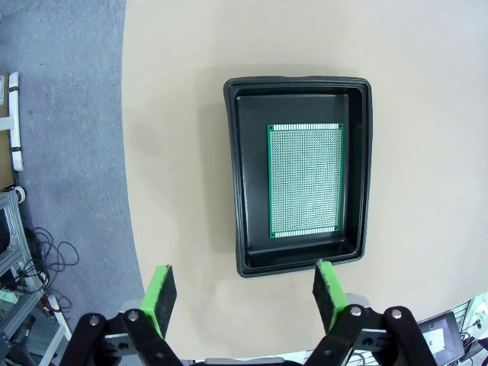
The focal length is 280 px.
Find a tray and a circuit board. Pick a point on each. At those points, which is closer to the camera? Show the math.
Tray: pixel (238, 191), depth ≈ 24.6 cm
Circuit board: pixel (305, 182), depth ≈ 28.2 cm
Compare the depths: 24.6 < 28.2
Answer: tray
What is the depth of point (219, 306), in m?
0.317
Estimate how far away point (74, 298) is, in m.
1.263
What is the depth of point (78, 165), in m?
1.079
